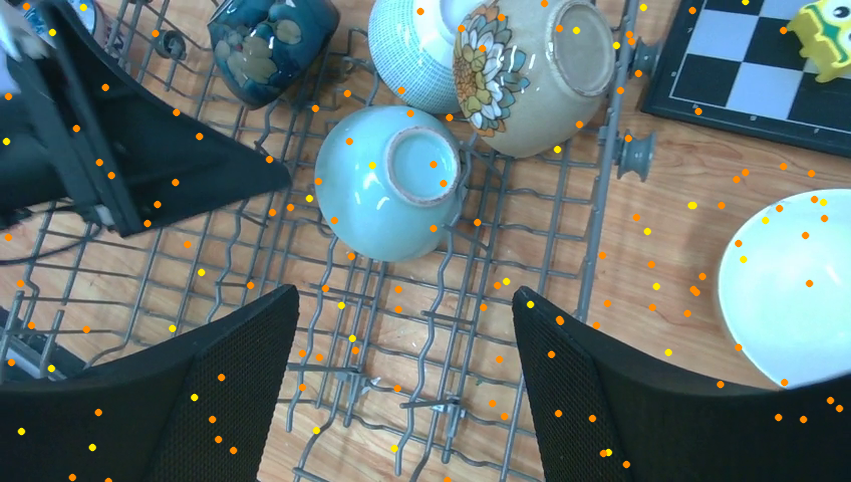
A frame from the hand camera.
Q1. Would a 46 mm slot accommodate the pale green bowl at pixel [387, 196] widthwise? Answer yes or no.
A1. No.

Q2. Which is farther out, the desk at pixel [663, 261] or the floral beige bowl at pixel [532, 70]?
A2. The desk.

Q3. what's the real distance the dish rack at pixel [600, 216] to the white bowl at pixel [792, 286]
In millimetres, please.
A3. Approx. 151 mm.

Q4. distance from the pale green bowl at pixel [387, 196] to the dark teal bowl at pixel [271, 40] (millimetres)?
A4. Approx. 168 mm.

